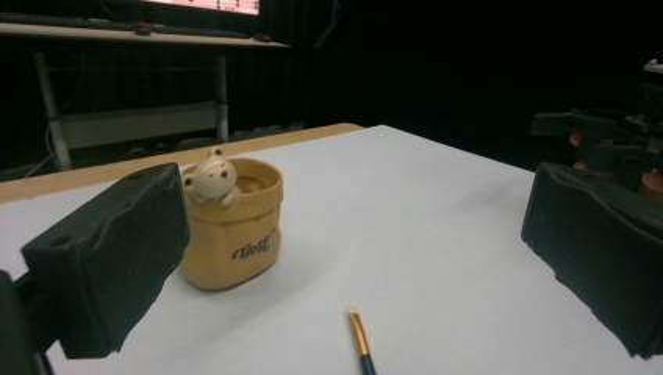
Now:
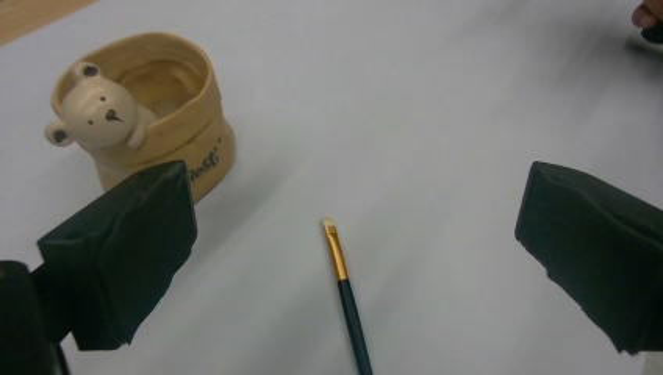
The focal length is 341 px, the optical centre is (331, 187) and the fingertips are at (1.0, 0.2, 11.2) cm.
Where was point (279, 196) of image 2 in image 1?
[311, 288]
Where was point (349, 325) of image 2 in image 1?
out of view
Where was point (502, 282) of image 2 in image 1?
out of view
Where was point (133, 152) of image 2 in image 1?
[221, 210]
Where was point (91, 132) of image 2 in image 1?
[208, 182]
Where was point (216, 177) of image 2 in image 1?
[262, 264]
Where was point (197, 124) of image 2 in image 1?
[265, 207]
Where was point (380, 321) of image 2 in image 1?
out of view
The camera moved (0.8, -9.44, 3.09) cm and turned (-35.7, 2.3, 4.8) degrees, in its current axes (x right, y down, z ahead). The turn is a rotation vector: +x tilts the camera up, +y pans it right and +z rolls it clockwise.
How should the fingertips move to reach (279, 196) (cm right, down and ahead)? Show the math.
Same point in image 1: (311, 288)
Lens distortion: small
With the camera's turn undone = (311, 288) rotated by (35.7, -2.3, -4.8) degrees = (296, 70)
Disparity in y = 70 - 196 = -126 px
Pixels from centre = 70 - 187 = -117 px
Depth = (focal length * move down - pixels from centre * move ahead) / disparity = (341 * (-9.44) - (-117) * 3.09) / (-126) = (-3219.04 - (-361.53)) / (-126) = -2857.51 / (-126) = 22.7 cm
Right of the camera = (x - centre x) * depth / focal length = (279 - 331) * 22.7 / 341 = -3.5 cm
Down from the camera = (y - centre y) * depth / focal length = (196 - 187) * 22.7 / 341 = 0.6 cm
Offset = (right, down, depth) - fingertips = (-3.5, 0.6, 22.7) - (1.0, 0.2, 11.2) = (-4.5, 0.4, 11.5) cm
Between the fingers? no
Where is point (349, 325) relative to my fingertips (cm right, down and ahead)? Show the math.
Same point in image 1: out of view, so can't triangulate
Depth: about 19.0 cm
Right of the camera = (x - centre x) * depth / focal length = (349 - 331) * 19.0 / 341 = 1.0 cm
Down from the camera = (y - centre y) * depth / focal length = (325 - 187) * 19.0 / 341 = 7.7 cm
Offset = (right, down, depth) - fingertips = (1.0, 7.7, 19.0) - (1.0, 0.2, 11.2) = (0.0, 7.5, 7.8) cm
Between the fingers? no
